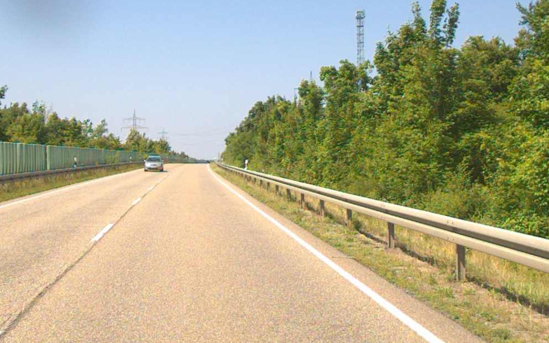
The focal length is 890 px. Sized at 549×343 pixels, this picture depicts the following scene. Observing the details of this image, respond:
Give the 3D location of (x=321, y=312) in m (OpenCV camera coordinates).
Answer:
(0.46, 1.34, 9.00)

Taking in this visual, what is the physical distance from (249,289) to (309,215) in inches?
541

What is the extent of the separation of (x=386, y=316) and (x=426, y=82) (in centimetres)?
1974

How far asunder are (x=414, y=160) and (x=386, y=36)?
35.1 feet

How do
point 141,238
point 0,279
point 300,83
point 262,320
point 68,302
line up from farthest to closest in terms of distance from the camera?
point 300,83, point 141,238, point 0,279, point 68,302, point 262,320

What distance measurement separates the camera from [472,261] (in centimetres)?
1380

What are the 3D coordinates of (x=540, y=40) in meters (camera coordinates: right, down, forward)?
(6.24, -2.94, 21.55)

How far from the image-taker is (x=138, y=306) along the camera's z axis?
9.13 m

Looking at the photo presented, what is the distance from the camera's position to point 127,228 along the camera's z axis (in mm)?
18300

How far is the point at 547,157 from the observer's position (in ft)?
57.7

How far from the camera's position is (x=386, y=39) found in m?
37.3

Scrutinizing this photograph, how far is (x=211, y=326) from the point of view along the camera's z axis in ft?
26.8

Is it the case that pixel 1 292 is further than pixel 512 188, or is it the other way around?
pixel 512 188

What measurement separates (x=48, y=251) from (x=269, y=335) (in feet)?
23.3

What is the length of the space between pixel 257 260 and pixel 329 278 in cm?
195

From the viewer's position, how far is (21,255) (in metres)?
13.5

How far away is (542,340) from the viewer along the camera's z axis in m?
7.93

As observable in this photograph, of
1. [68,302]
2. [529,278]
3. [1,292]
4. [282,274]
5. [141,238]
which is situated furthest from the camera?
[141,238]

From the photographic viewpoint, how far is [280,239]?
16.7 metres

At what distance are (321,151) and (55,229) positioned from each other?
32443 millimetres

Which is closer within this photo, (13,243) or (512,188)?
(13,243)

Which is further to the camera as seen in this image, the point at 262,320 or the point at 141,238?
the point at 141,238

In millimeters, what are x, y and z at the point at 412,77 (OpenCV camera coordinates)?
(4960, -3222, 32630)
